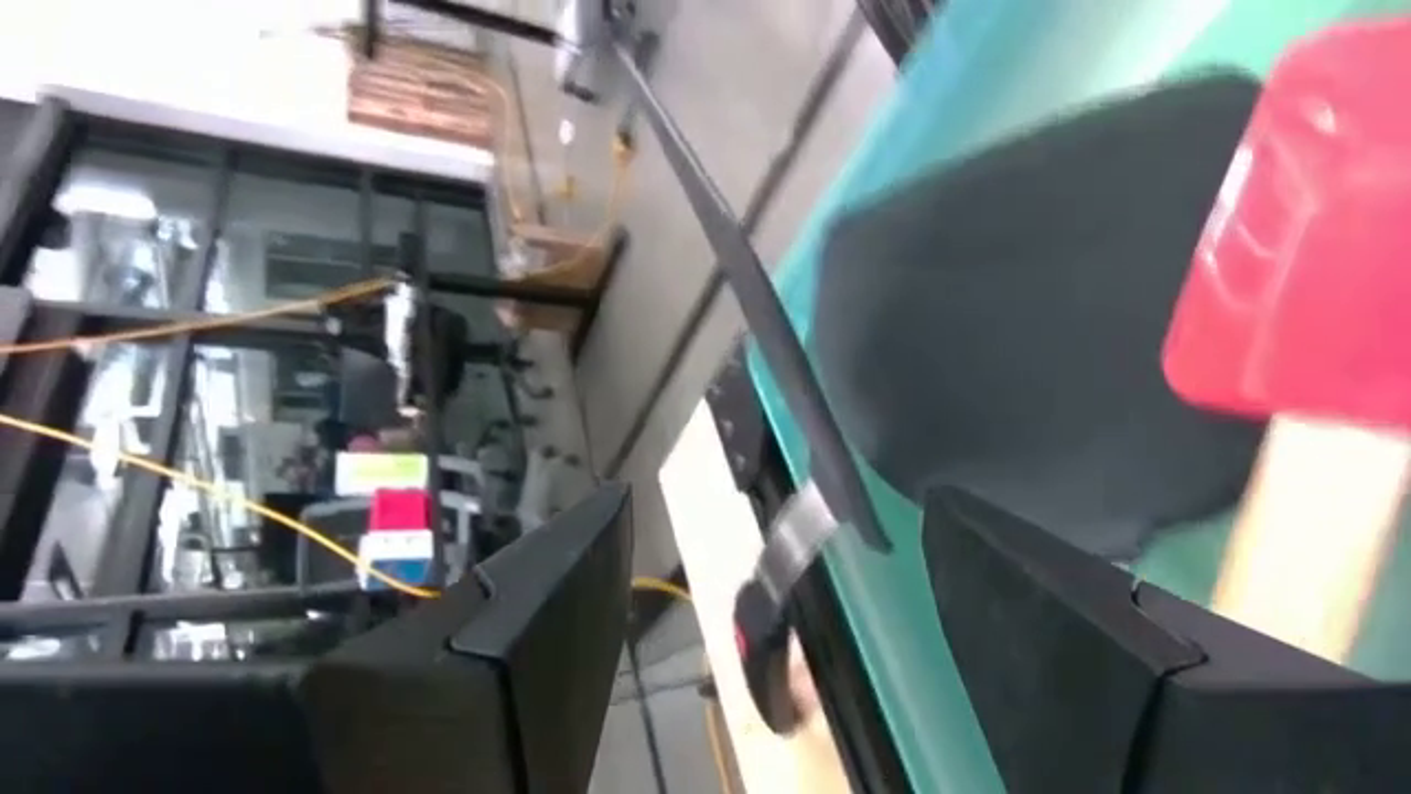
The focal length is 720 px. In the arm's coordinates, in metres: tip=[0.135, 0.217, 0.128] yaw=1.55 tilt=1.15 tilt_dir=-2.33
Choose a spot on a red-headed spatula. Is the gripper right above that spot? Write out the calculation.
Red-headed spatula: at (1301, 243)
Going straight down, the gripper lands at: (1210, 566)
Error right in the picture ≈ 0.045 m
Error up in the picture ≈ 0.056 m
Picture right, in the arm's axes = (cos(yaw), sin(yaw)) = (cos(1.55), sin(1.55)) = (0.021, 1.000)
Picture up, in the arm's axes = (-sin(yaw), cos(yaw)) = (-1.000, 0.021)
Move = error right × picture right + error up × picture up = 0.045 × (0.021, 1.000) + 0.056 × (-1.000, 0.021) = (-0.055, 0.046) m
New position = tip + move = (0.135, 0.217) + (-0.055, 0.046) = (0.080, 0.263) m
Distance to move = √((-0.055)² + 0.046²) = 0.072 m
Lined up (within 0.02 m)? 0.072 ≥ 0.02, so no
